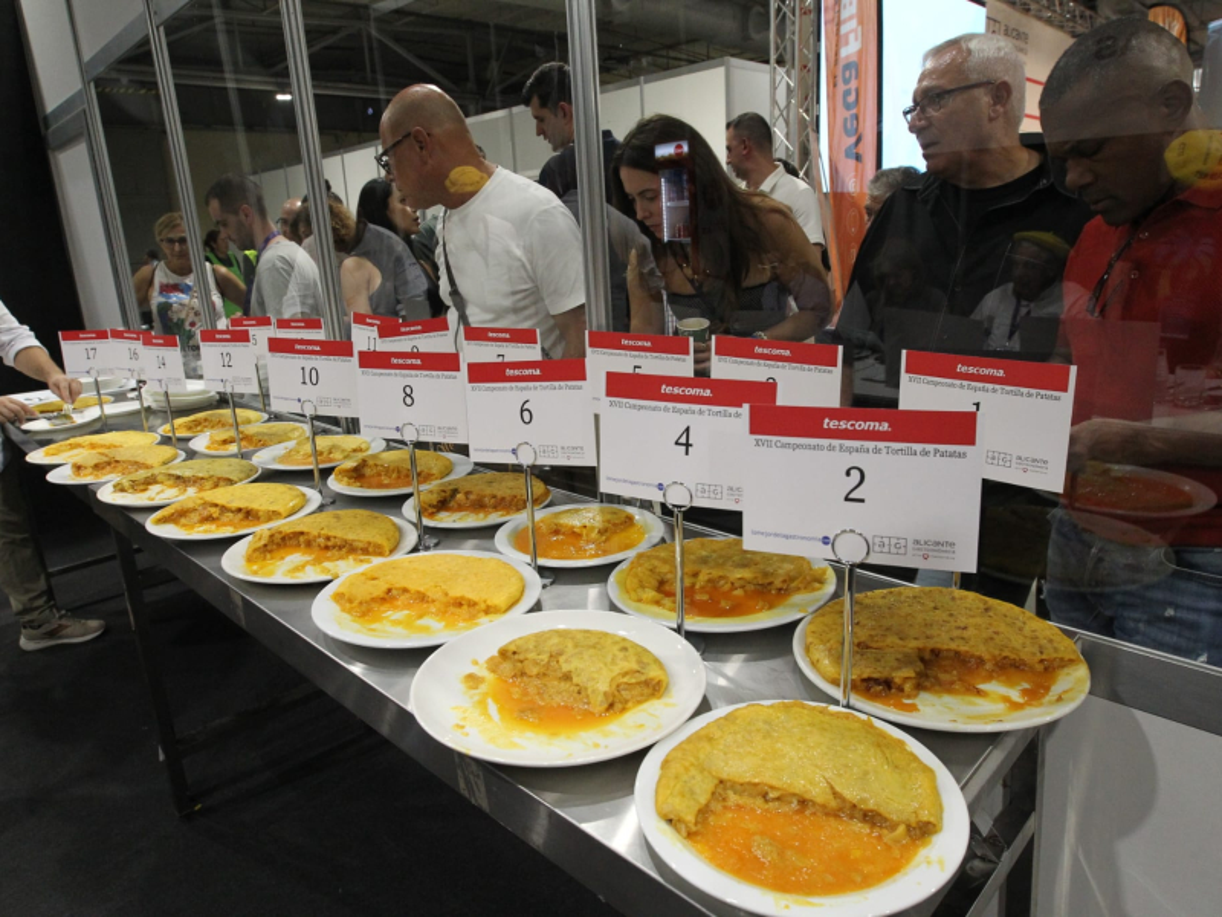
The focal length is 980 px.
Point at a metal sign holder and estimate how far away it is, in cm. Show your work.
Position in the image: (850, 596)
Opposite edges: (845, 708), (851, 529)
Size in the image = √((851 - 845)² + (708 - 529)²) = 179 px
Real size ≈ 17.9 cm
Depth = focal length × real size / size in the image = 980 × 17.9 / 179 = 98.0 cm
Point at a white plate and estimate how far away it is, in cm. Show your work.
Position in the image: (955, 703)
Opposite edges: (802, 673), (1071, 712)
Size in the image = √((1071 - 802)² + (712 - 673)²) = 272 px
Real size ≈ 27.4 cm
Depth = focal length × real size / size in the image = 980 × 27.4 / 272 = 98.7 cm
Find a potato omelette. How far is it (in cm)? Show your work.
Position in the image: (801, 800)
Opposite edges: (660, 778), (941, 818)
Size in the image = √((941 - 660)² + (818 - 778)²) = 284 px
Real size ≈ 25.6 cm
Depth = focal length × real size / size in the image = 980 × 25.6 / 284 = 88.3 cm
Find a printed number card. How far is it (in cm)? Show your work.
Position in the image: (863, 482)
Opposite edges: (741, 463), (979, 494)
Size in the image = √((979 - 741)² + (494 - 463)²) = 240 px
Real size ≈ 23.9 cm
Depth = focal length × real size / size in the image = 980 × 23.9 / 240 = 97.6 cm
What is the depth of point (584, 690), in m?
1.06
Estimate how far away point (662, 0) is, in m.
2.04
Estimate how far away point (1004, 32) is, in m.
1.44
